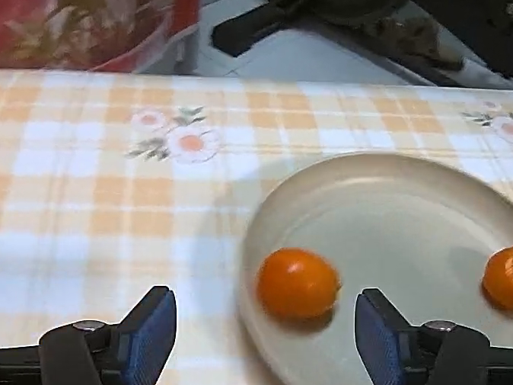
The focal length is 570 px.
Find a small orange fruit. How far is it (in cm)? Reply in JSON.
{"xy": [297, 283], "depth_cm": 27.2}
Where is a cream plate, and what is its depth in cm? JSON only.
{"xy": [415, 229], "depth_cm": 34.2}
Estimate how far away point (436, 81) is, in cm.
139.4
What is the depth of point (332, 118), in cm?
43.0
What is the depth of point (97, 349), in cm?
10.0
